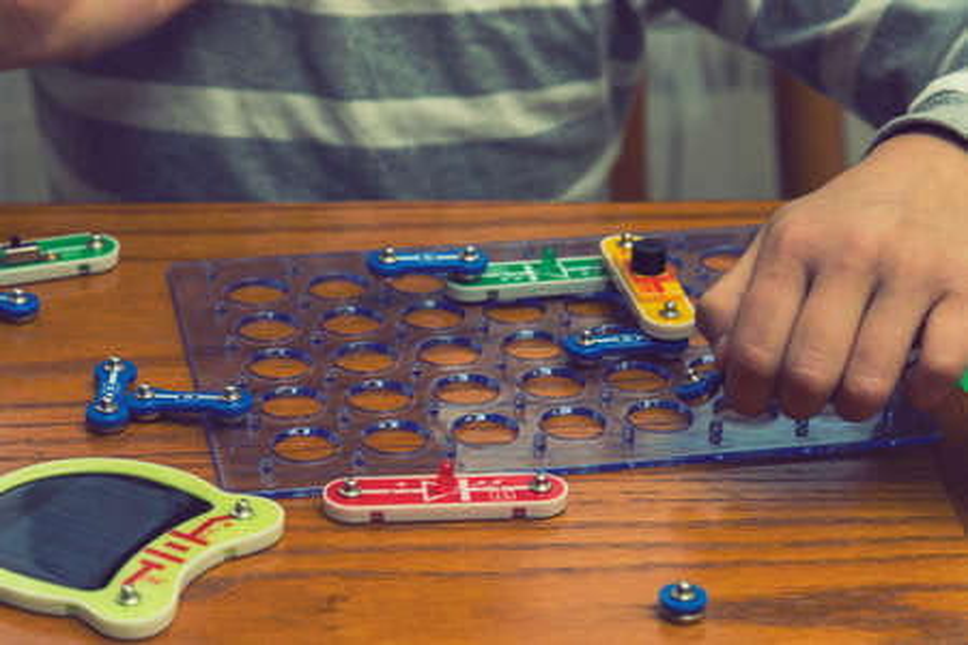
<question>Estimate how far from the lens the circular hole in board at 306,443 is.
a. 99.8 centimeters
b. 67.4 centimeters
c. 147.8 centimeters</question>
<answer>b</answer>
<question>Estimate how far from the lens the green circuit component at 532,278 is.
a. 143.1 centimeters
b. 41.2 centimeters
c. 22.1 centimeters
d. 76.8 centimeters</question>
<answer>d</answer>
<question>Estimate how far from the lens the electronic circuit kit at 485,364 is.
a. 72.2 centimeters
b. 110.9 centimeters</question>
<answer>a</answer>
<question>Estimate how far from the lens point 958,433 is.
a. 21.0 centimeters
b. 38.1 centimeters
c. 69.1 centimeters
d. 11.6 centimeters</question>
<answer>c</answer>
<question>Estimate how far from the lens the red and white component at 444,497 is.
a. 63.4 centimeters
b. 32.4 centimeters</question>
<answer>a</answer>
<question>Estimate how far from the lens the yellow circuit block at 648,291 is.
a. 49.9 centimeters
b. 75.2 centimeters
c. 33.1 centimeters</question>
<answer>b</answer>
